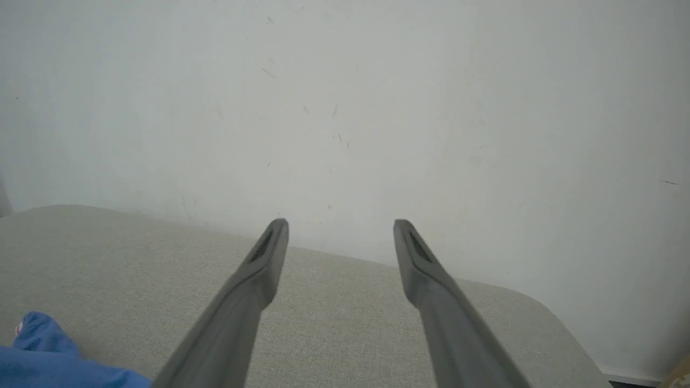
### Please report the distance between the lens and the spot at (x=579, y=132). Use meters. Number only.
0.475

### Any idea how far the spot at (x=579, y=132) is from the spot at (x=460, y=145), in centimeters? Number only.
21.1

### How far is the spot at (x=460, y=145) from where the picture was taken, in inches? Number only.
20.6

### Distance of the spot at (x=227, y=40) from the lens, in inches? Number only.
21.0

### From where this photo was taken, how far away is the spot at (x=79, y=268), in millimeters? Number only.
372

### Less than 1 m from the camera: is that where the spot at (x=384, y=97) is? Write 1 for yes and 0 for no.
1

